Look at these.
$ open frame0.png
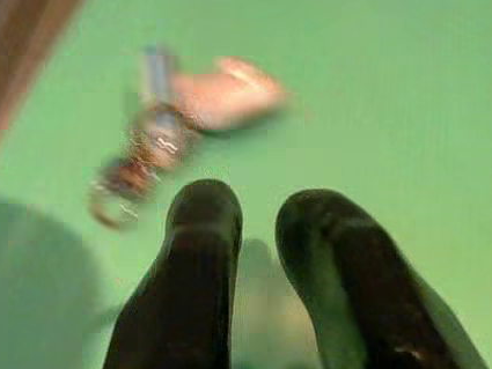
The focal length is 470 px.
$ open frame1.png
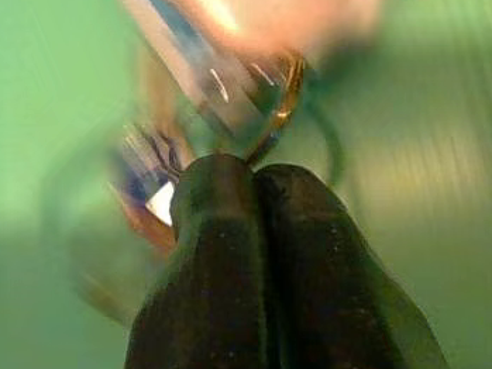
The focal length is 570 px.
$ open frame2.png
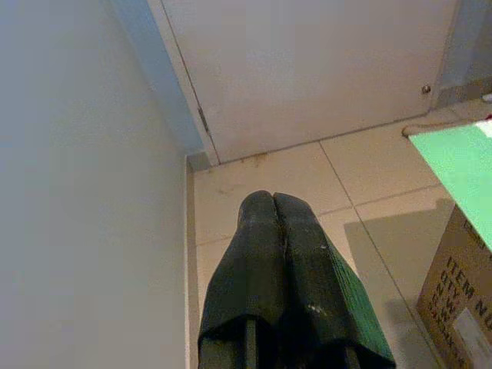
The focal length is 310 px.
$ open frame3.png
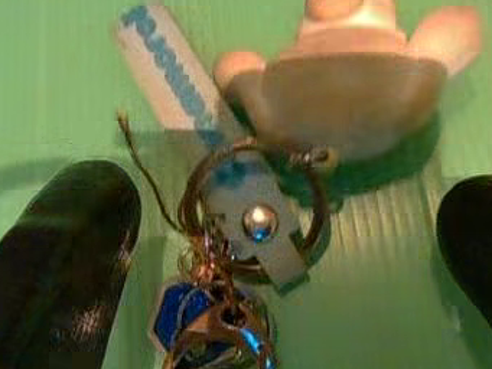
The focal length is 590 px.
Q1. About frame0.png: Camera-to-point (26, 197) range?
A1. 8.1 inches

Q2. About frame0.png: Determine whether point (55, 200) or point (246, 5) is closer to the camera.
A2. point (55, 200)

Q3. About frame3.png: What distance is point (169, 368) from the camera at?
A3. 4.2 inches

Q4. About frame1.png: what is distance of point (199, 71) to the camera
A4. 4.5 inches

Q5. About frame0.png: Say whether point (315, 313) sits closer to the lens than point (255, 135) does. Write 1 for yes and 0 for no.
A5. 1

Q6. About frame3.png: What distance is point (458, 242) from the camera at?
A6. 3.9 inches

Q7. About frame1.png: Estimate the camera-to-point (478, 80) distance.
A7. 4.6 inches

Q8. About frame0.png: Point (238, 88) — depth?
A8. 7.2 inches

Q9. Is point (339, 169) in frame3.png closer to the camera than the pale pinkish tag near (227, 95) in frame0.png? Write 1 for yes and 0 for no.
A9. 1

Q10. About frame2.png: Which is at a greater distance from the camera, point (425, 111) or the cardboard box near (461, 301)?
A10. point (425, 111)

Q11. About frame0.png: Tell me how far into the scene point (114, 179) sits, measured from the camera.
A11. 7.6 inches

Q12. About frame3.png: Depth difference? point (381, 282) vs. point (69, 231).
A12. 1.4 inches

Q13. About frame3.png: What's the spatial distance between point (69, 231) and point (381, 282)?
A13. 2.4 inches

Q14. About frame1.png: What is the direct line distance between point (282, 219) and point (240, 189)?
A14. 0.4 inches

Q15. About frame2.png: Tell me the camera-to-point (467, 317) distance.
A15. 22.3 inches

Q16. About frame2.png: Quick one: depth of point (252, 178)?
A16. 45.9 inches

